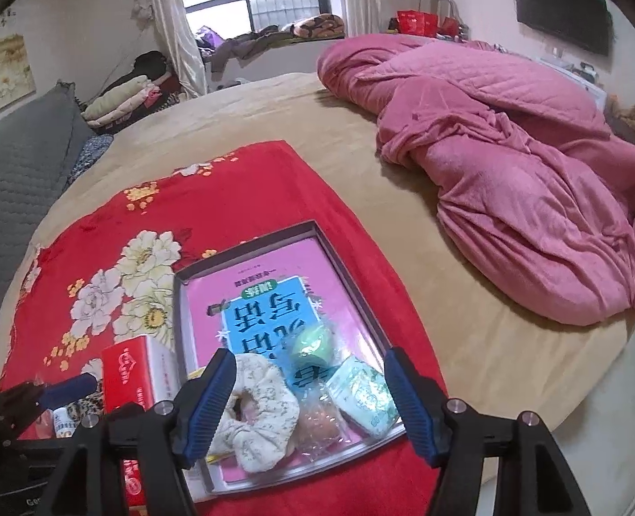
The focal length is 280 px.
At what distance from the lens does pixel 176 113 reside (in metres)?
1.19

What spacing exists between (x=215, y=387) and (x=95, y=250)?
0.62 m

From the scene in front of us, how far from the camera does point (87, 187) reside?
2.530 feet

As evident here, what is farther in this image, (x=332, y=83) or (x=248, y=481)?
(x=332, y=83)

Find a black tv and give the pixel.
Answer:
(561,12)

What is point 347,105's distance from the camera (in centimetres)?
87.4

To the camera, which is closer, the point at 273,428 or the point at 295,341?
the point at 273,428

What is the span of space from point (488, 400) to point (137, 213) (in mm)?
727

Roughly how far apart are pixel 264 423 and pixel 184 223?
16.47 inches

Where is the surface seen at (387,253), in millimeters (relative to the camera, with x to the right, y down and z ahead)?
(102, -7, 389)

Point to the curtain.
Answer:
(177, 27)

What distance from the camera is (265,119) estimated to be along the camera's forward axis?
0.85 meters

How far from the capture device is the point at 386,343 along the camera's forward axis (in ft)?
0.87

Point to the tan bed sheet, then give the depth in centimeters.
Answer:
(296,116), 83.0 centimeters

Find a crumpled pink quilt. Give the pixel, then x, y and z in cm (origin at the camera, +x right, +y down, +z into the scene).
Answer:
(528,191), at (28.1, -9.5, 27.8)

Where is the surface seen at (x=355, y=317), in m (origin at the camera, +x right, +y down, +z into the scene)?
(0.045, 0.070, 0.315)

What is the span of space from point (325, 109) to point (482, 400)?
3.054 feet

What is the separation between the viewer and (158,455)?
4.9cm

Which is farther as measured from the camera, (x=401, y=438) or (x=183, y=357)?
(x=183, y=357)

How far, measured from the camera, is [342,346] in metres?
0.29

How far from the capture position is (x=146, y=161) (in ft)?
2.56
